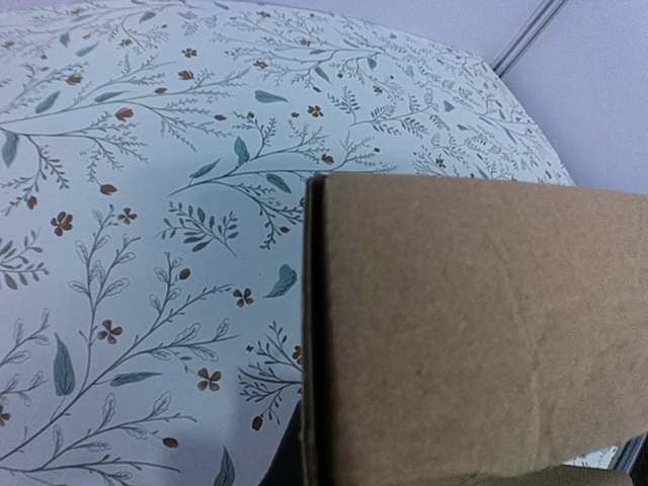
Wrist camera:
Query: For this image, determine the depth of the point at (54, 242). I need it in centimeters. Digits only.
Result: 17.1
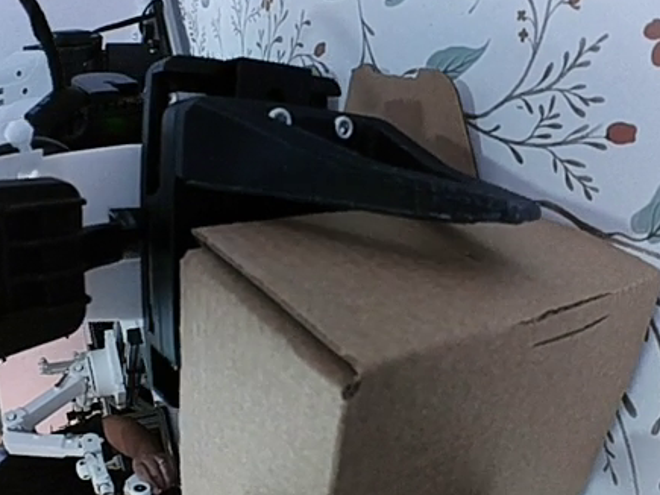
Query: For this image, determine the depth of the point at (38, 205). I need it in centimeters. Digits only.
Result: 9.3
